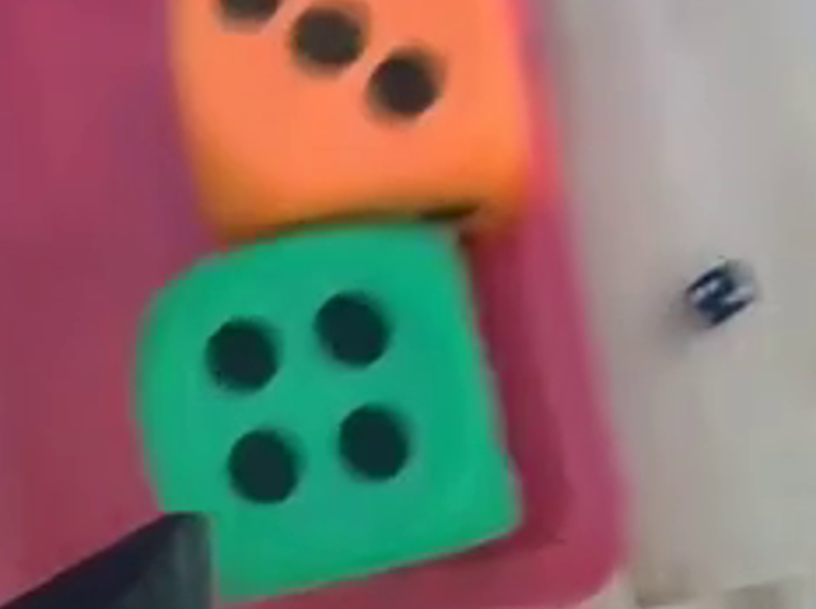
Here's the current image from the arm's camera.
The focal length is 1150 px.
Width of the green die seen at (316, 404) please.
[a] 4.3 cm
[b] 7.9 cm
[b] 7.9 cm
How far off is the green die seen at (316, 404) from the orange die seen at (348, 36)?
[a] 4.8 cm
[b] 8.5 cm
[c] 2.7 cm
[b] 8.5 cm
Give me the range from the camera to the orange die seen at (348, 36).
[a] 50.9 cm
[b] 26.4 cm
[b] 26.4 cm
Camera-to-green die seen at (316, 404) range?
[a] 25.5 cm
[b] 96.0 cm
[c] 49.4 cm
[a] 25.5 cm
